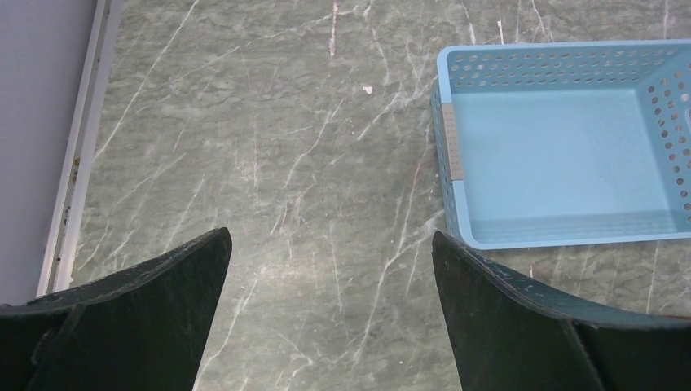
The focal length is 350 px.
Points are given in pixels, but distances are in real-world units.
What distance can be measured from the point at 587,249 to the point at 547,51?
22.5 centimetres

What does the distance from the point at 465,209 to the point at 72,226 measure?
0.424 m

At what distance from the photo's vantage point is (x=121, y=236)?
0.386 m

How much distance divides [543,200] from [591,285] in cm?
10.5

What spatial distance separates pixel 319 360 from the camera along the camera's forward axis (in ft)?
1.186

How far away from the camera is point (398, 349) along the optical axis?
0.366 meters

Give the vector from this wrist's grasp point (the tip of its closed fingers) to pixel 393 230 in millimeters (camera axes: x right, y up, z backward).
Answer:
(61, -19, -247)

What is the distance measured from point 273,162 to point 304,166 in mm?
37

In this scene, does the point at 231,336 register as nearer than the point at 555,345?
No

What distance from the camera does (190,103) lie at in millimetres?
427

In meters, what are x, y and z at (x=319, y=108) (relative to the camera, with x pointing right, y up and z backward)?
(-0.030, 0.109, -0.431)

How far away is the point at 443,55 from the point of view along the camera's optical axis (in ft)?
1.175

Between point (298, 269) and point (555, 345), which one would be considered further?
point (298, 269)

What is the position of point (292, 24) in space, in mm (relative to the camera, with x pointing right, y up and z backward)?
(-68, 227, -459)

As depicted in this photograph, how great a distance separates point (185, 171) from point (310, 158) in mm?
146

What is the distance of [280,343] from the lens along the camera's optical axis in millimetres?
364

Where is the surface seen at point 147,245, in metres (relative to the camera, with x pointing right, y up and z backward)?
(-0.216, -0.053, -0.384)

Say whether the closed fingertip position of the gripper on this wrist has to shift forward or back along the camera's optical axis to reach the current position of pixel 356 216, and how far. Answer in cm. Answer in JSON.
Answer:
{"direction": "forward", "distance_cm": 25.0}

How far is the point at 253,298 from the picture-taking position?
374 millimetres

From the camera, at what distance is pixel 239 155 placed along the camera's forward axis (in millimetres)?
413

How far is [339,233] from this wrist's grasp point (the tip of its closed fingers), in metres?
0.246

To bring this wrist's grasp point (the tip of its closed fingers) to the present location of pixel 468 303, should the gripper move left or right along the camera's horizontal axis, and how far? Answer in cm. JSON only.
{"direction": "right", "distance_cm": 4.3}

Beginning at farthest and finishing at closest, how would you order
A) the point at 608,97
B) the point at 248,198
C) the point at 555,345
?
the point at 608,97
the point at 248,198
the point at 555,345

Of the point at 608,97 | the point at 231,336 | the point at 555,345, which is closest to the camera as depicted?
the point at 555,345

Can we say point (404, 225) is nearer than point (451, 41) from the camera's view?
Yes

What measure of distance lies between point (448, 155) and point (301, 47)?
24.7cm

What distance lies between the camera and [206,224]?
392 millimetres
